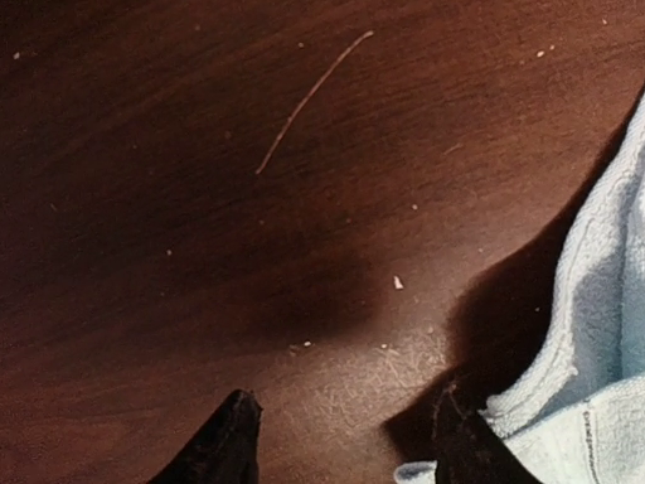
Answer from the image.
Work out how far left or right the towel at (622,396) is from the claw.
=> 8.3 cm to the right, approximately.
